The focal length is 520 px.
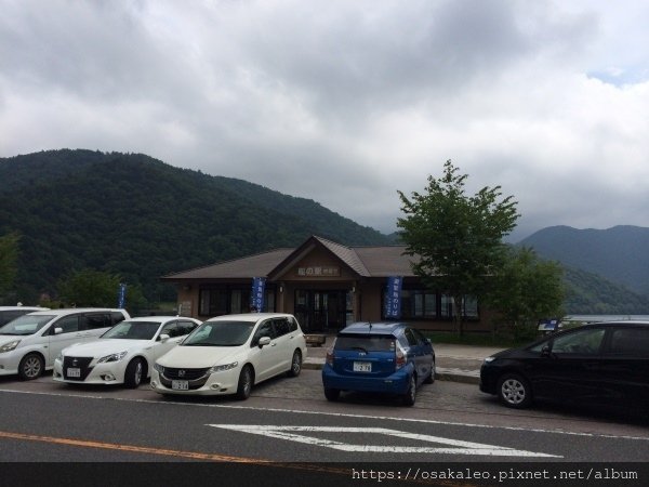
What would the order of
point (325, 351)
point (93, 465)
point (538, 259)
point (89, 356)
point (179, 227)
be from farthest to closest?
point (179, 227) > point (538, 259) > point (325, 351) > point (89, 356) > point (93, 465)

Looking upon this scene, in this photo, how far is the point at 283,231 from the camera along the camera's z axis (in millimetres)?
49938

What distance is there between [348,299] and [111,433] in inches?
772

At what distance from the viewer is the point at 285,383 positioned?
37.7 ft

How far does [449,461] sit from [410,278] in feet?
60.4

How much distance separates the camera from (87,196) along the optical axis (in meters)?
54.0

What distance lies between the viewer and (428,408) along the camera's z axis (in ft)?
29.7

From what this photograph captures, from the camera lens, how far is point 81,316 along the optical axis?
13.6 meters

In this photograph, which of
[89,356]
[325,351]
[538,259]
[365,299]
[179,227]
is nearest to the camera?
[89,356]

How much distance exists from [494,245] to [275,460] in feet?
57.4

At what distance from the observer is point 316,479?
508cm

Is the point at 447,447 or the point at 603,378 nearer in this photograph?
the point at 447,447

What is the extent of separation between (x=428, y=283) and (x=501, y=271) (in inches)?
117

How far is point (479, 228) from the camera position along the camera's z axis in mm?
21219

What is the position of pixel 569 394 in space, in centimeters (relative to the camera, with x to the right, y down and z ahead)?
(401, 247, 852)

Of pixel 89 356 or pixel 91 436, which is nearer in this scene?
pixel 91 436

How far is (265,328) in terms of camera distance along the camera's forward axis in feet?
36.2

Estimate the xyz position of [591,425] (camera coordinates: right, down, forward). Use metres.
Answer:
(4.05, 2.77, 7.91)

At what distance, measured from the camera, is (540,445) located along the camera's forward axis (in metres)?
6.59

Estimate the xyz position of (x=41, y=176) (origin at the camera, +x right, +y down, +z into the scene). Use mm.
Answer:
(-36090, -8488, 66438)

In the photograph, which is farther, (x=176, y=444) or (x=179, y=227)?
(x=179, y=227)

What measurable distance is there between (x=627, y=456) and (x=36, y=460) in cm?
671

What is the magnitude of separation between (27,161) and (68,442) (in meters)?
78.7
